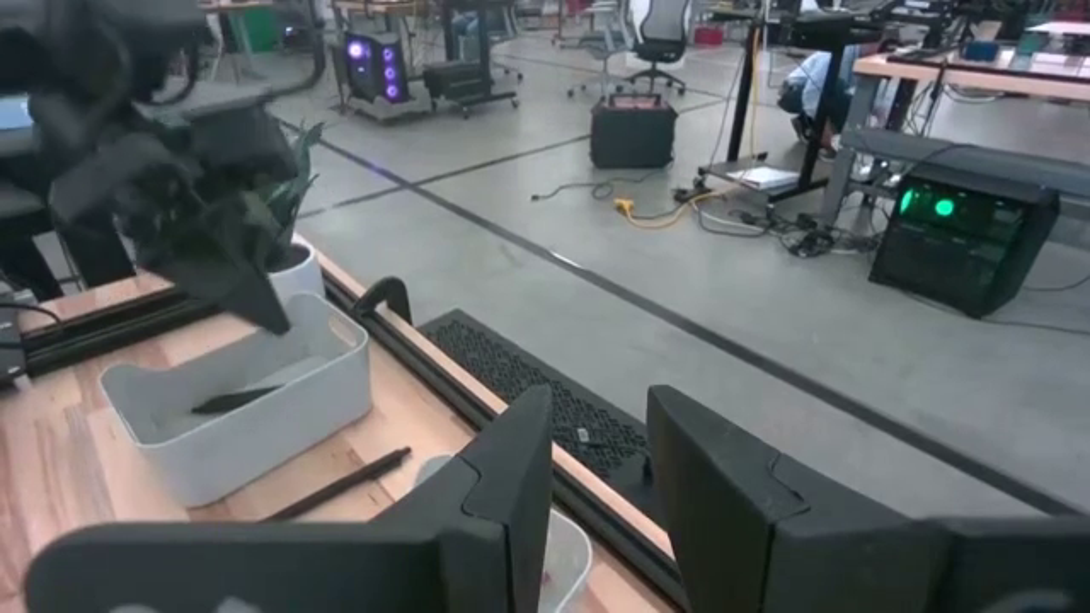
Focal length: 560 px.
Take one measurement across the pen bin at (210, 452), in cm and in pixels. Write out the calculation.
Real size ≈ 20.8 cm
Opposite edges: (136, 445), (367, 353)
Size in the image = √((367 - 136)² + (445 - 353)²) = 249 px
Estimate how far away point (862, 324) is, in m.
2.17
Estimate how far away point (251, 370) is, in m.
0.56
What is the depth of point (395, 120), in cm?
480.0
